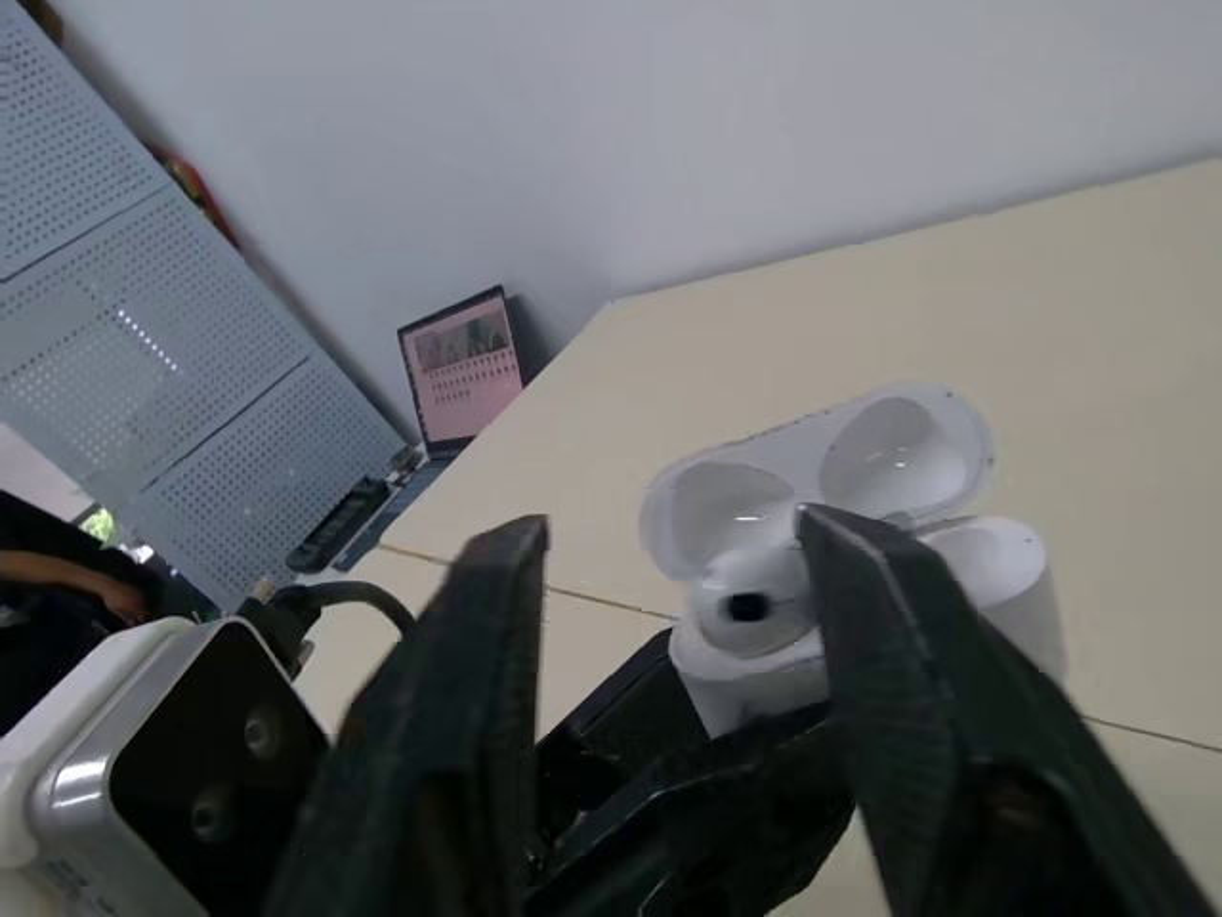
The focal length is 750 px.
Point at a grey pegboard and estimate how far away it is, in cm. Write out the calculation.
Location: (142, 335)
Edges: (18, 430), (239, 256)
Apparent size = √((239 - 18)² + (430 - 256)²) = 281 px
Real size ≈ 42.9 cm
Distance = focal length × real size / apparent size = 750 × 42.9 / 281 = 114.5 cm
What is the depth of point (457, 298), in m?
1.043
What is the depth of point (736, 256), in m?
0.737
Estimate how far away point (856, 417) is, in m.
0.104
